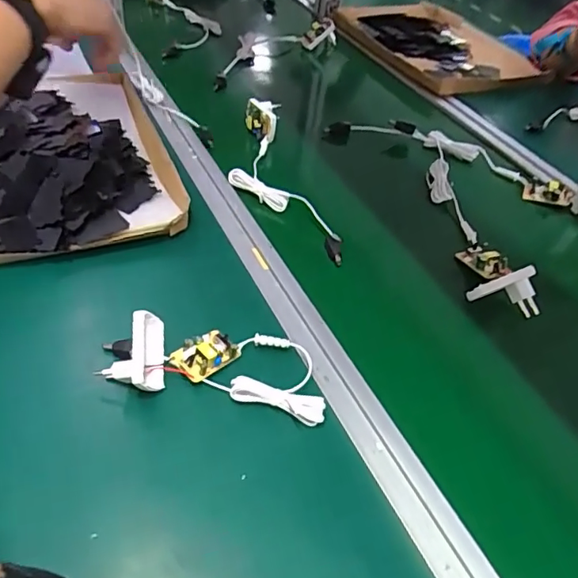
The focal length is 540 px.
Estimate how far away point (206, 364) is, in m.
0.41
